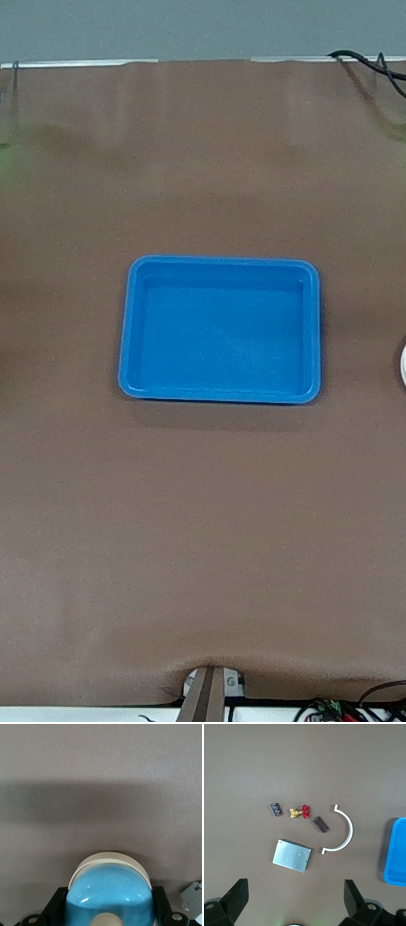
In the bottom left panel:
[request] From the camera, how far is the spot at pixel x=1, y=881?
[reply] The camera is 17.4 cm from the spot at pixel x=1, y=881.
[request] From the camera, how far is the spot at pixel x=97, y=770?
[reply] The camera is 15.3 cm from the spot at pixel x=97, y=770.
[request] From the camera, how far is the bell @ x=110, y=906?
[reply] The camera is 12.6 cm from the bell @ x=110, y=906.
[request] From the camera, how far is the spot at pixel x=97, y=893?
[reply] The camera is 12.9 cm from the spot at pixel x=97, y=893.
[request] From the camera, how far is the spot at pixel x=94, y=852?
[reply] The camera is 16.2 cm from the spot at pixel x=94, y=852.
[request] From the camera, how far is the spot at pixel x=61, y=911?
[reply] The camera is 14.0 cm from the spot at pixel x=61, y=911.
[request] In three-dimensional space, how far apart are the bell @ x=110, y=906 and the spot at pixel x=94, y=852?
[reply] I get 4.6 cm.
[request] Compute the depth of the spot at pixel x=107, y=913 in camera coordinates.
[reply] About 12.2 cm from the camera.
